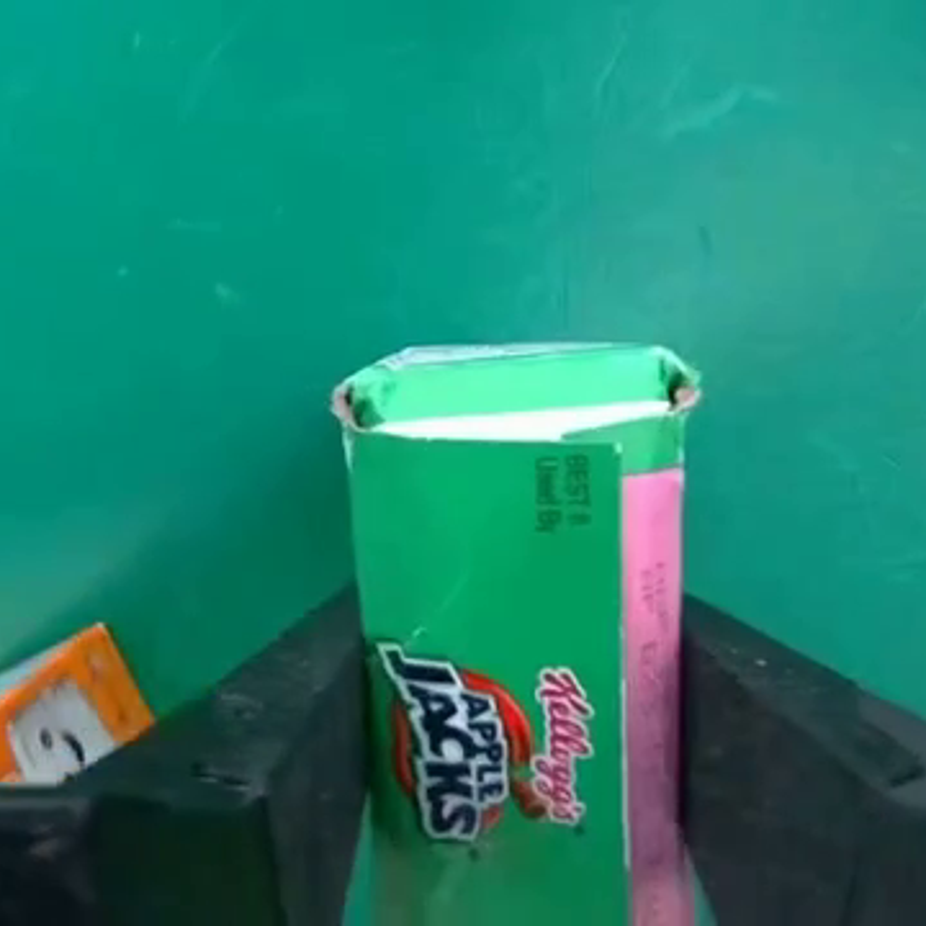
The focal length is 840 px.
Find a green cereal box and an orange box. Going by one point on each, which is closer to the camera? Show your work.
Green cereal box: at (515, 441), depth ~ 8.0 cm
Orange box: at (57, 708), depth ~ 18.4 cm
Compare the depths: 8.0 < 18.4
Closer: green cereal box
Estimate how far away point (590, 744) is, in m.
0.083
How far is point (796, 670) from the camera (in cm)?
7.8
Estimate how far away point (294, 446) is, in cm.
21.2
